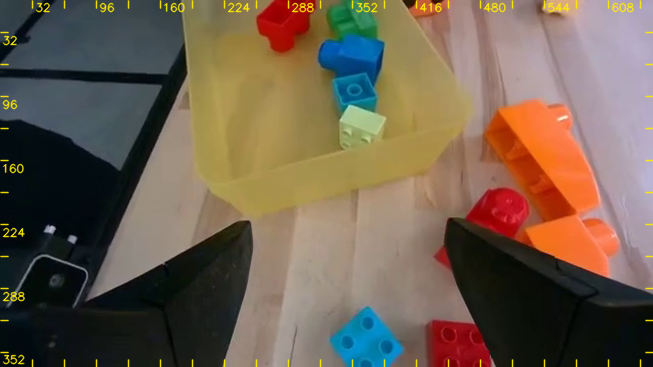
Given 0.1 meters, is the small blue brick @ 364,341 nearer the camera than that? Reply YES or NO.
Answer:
NO
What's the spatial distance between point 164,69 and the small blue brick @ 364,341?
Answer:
1.921 meters
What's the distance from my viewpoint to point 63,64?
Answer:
1.855 meters
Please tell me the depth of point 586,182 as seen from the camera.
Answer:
0.224 meters
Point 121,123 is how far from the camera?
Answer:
1.575 meters
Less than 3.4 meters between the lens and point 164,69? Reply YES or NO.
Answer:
YES
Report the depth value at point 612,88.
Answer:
0.305 meters
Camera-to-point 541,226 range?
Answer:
0.210 meters
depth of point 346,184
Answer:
0.254 meters
